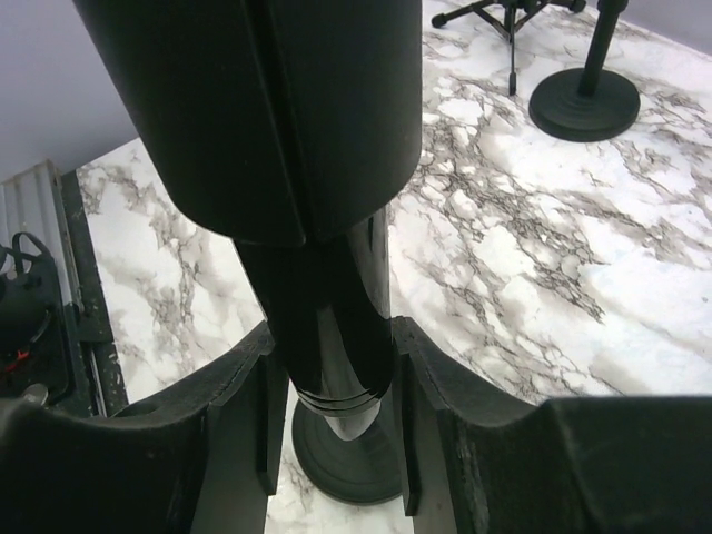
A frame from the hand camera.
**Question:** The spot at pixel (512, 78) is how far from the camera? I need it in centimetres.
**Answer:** The camera is 51.0 cm from the spot at pixel (512, 78).

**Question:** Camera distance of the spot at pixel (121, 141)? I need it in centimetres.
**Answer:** Somewhere near 64.8 cm.

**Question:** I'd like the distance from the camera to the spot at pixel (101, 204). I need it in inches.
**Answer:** Approximately 21.6 in.

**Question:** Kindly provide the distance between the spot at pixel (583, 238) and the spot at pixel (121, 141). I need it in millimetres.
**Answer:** It comes to 635 mm.

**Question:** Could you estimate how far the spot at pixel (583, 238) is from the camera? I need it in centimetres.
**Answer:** 39.0 cm or so.

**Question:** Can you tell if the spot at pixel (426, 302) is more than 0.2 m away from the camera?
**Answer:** yep

